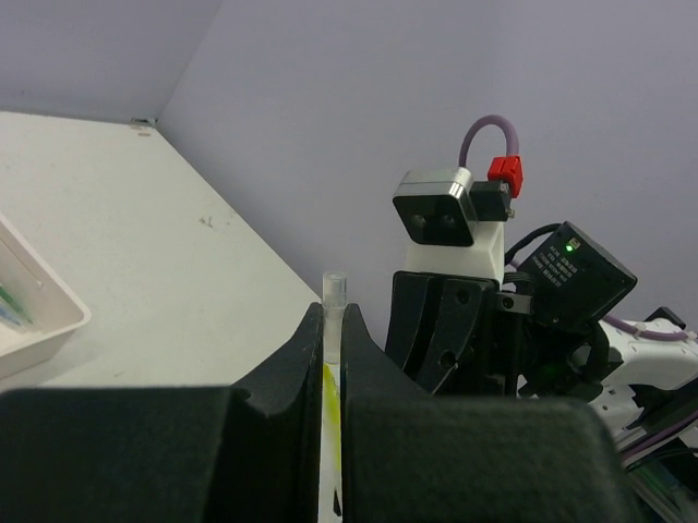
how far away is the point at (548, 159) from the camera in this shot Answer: 65.1 cm
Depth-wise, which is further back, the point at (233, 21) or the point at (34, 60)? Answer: the point at (233, 21)
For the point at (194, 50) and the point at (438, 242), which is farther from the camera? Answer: the point at (194, 50)
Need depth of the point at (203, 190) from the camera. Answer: 78.7 cm
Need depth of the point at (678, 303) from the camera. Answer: 62.6 cm
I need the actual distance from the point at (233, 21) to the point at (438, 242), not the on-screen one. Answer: 75.2 cm
